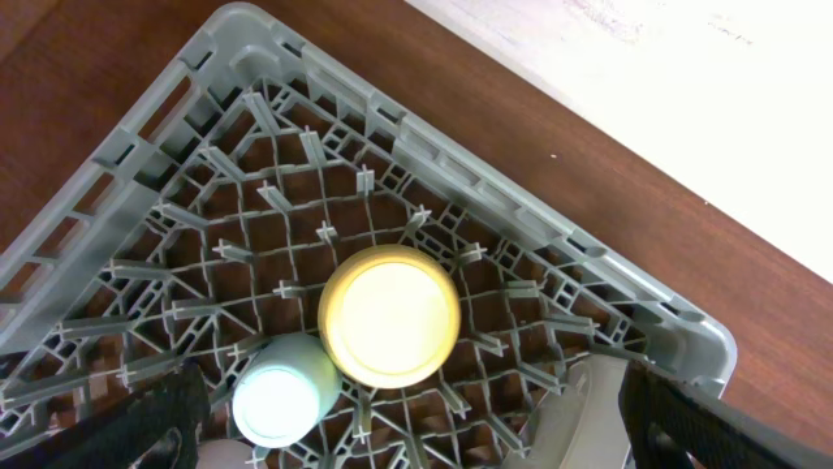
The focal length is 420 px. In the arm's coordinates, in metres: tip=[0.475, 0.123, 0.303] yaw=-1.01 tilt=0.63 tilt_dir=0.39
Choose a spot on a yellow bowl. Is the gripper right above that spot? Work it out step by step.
Yellow bowl: pixel (388, 308)
Going straight down, the gripper lands at: (378, 329)
Gap right in the picture ~ 0.007 m
Gap up in the picture ~ 0.015 m
Picture right, in the arm's axes = (cos(yaw), sin(yaw)) = (cos(-1.01), sin(-1.01)) = (0.532, -0.847)
Picture up, in the arm's axes = (-sin(yaw), cos(yaw)) = (0.847, 0.532)
Move = gap right * picture right + gap up * picture up = 0.007 * (0.532, -0.847) + 0.015 * (0.847, 0.532) = (0.016, 0.002) m
New position = tip + move = (0.475, 0.123) + (0.016, 0.002) = (0.491, 0.125) m
Length of the move = sqrt(0.016**2 + 0.002**2) = 0.016 m
Lined up (within 0.02 m)? 0.016 < 0.02, so yes
